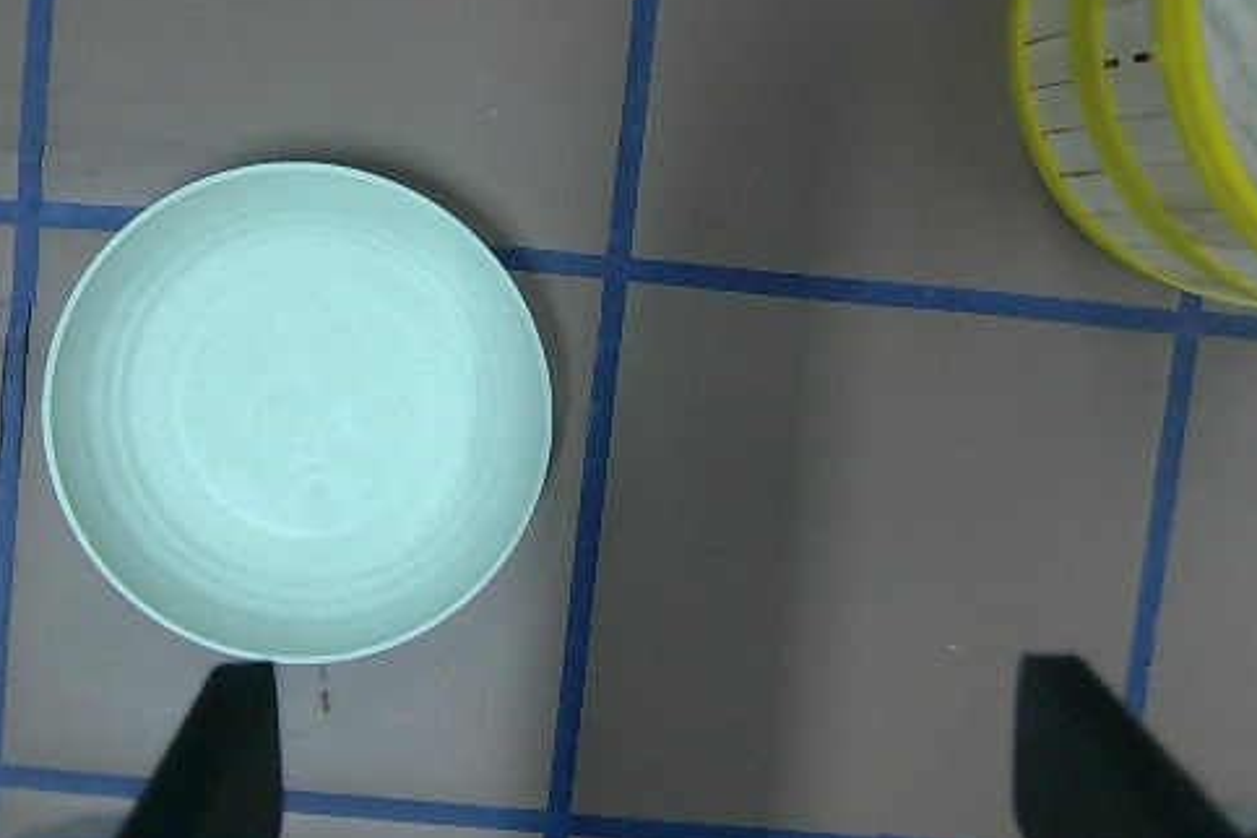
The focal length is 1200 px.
Question: Width across the plate, please. Use centimeters.
Answer: 20.1 cm

Question: How far does the plate lie from the point of view of this shot? Use centimeters.
Answer: 50.0 cm

